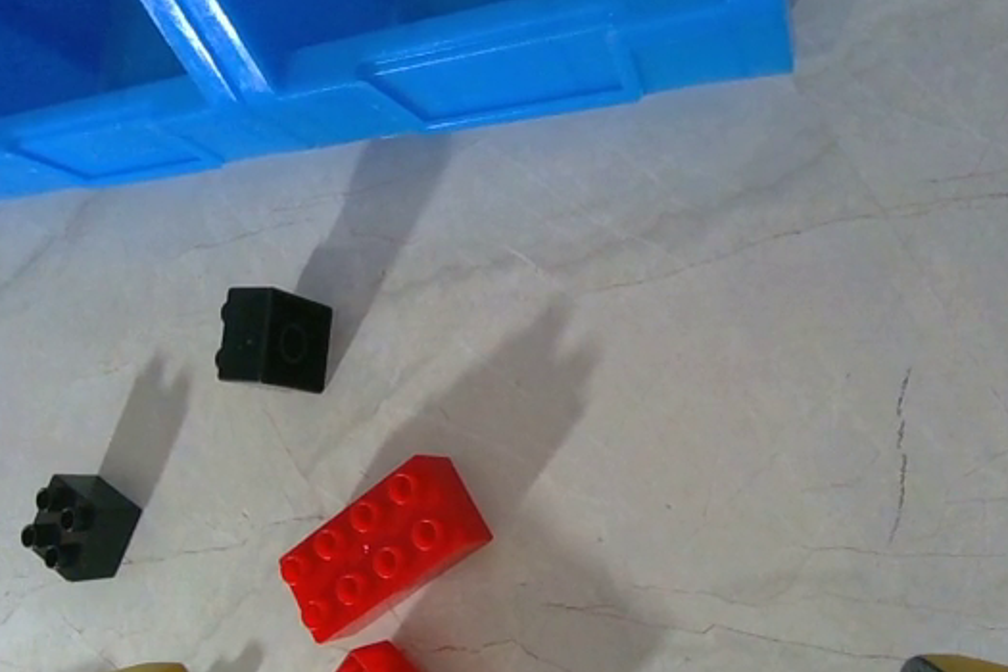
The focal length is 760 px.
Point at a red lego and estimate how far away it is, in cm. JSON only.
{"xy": [417, 525], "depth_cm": 22.3}
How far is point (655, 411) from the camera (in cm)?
22.3
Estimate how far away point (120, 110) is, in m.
0.24
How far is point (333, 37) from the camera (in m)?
0.24
